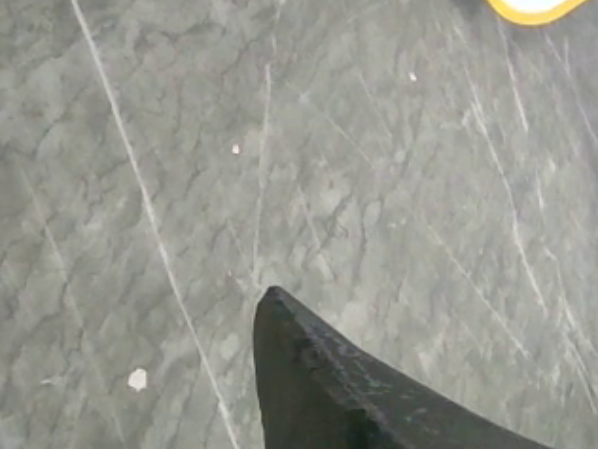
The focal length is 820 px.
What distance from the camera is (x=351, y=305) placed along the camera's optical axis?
326 millimetres

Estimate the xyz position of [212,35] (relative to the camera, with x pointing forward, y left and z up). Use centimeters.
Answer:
(31.2, 3.4, 7.3)

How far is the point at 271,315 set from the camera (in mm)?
137

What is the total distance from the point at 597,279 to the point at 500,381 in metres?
0.126

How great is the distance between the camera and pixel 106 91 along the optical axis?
0.265 metres

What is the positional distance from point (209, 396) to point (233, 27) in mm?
145

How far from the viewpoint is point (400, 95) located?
15.48 inches

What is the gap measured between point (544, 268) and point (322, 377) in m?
0.360

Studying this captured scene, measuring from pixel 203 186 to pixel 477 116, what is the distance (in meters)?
0.200

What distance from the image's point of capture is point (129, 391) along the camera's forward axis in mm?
241

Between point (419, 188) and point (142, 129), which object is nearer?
point (142, 129)

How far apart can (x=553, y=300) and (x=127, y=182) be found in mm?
260

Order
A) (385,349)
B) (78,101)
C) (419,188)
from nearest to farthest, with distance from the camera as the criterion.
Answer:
(78,101) < (385,349) < (419,188)

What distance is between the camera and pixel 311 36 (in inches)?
14.05

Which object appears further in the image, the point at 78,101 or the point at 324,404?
the point at 78,101

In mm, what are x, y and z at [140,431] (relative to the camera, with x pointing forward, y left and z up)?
(241, 47, -62)

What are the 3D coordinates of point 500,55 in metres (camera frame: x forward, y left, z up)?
(0.477, -0.107, 0.093)

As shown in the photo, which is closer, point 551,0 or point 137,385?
point 137,385

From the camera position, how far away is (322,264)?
321 mm

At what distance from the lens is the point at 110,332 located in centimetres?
24.1

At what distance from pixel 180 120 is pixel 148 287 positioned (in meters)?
0.065

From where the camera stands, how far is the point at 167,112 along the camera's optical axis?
0.283 metres

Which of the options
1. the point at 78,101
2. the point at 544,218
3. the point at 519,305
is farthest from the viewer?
the point at 544,218
